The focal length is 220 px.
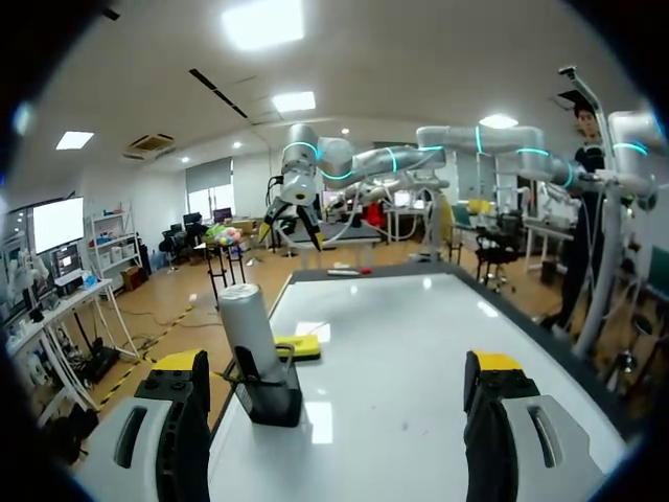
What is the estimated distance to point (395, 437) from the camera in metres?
0.207

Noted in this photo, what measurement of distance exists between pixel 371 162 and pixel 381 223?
3.974 meters

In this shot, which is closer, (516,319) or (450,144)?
(516,319)

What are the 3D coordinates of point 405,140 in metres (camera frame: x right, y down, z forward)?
(1.612, -2.912, 4.748)

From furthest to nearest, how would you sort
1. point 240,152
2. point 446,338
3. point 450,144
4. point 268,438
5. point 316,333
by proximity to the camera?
point 240,152
point 450,144
point 316,333
point 446,338
point 268,438

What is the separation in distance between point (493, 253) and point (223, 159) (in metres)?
5.569

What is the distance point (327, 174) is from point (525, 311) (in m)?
2.278

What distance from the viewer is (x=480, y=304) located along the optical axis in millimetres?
508

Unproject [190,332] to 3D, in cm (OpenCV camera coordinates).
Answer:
(-146.3, 72.2, 173.2)

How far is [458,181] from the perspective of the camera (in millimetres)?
4495

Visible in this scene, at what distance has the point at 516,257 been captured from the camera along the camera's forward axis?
2.001 m

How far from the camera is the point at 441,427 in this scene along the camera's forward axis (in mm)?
206

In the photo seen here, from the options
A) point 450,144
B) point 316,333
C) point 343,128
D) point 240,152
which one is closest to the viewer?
point 316,333

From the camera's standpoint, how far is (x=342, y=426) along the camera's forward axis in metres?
0.234

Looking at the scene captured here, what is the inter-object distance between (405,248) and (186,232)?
483.2 centimetres

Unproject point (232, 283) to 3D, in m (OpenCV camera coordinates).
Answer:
(-1.456, 0.345, 2.754)

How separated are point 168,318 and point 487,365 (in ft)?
9.285

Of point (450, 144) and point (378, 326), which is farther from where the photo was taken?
point (450, 144)

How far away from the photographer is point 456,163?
4.376 meters

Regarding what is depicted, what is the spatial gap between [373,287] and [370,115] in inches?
153.73

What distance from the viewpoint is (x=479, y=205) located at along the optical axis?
405.6 centimetres

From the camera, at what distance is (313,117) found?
3.404 m

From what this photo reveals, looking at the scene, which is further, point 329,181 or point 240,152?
point 240,152
